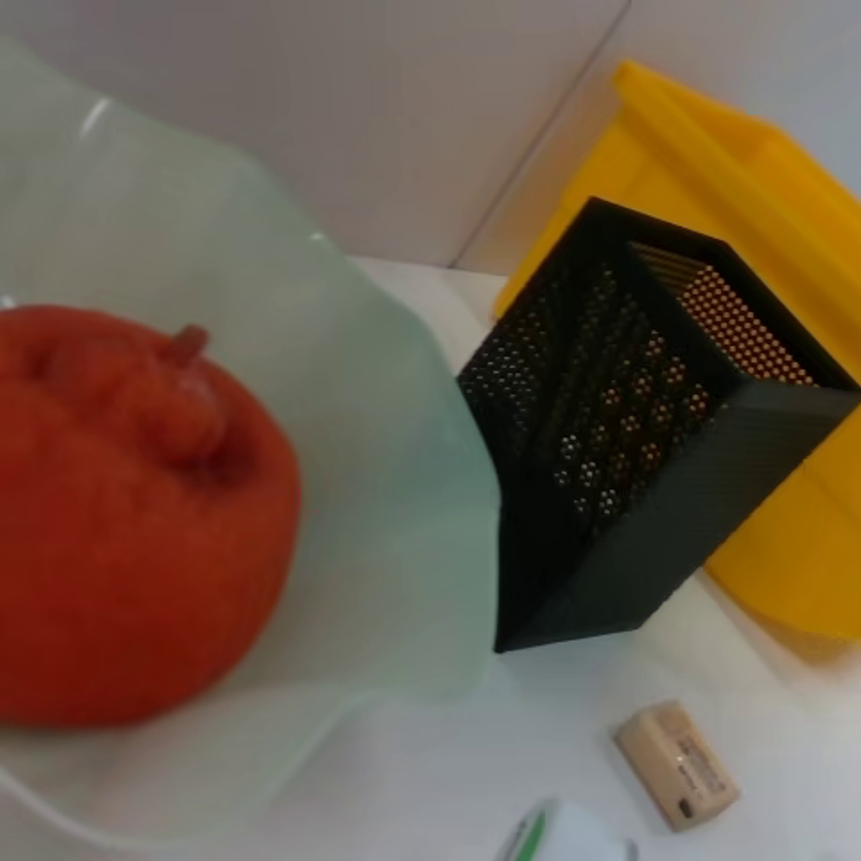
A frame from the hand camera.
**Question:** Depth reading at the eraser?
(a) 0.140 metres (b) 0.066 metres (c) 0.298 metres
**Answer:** (c)

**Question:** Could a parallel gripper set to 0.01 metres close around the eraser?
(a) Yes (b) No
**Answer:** (b)

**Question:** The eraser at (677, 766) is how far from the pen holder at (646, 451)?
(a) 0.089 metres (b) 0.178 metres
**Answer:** (a)

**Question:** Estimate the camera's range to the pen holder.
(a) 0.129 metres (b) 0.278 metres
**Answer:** (b)

